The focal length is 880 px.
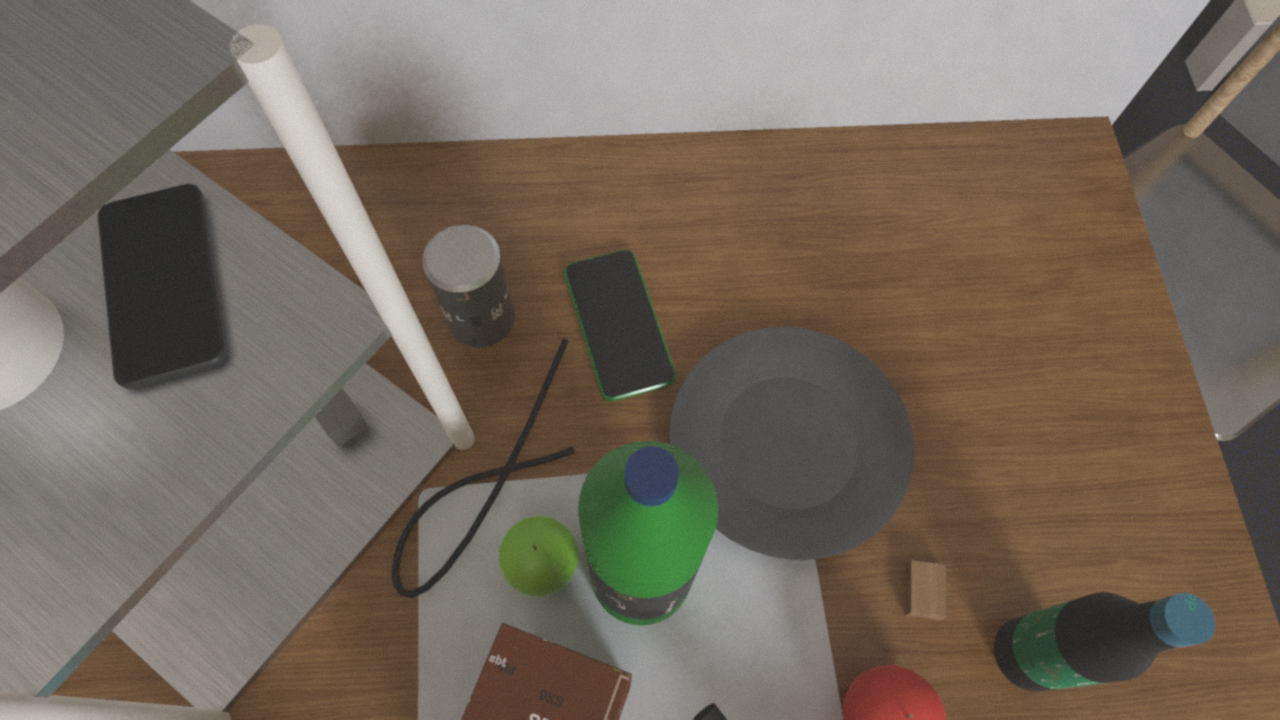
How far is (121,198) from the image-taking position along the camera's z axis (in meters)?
0.610

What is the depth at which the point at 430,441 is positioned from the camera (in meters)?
0.800

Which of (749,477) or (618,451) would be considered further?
(749,477)

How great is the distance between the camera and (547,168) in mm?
935

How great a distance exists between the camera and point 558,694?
0.578 meters

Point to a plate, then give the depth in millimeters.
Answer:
(796,441), 814 millimeters

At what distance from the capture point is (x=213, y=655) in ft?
2.374

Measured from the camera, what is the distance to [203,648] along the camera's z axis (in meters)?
0.726

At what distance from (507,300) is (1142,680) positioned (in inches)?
25.04

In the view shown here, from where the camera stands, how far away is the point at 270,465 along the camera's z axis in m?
0.788

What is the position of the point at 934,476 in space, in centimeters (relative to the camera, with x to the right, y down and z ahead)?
(26.9, 10.7, 80.8)

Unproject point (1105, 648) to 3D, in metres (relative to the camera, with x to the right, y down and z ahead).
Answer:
(0.314, 0.194, 0.595)

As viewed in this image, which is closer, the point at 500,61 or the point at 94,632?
the point at 94,632

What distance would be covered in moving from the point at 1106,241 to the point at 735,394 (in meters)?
0.429

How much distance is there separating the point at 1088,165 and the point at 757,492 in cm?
52.3

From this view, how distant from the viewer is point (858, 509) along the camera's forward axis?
2.564 feet

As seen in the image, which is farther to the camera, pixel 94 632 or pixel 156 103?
pixel 94 632

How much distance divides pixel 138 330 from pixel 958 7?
730mm
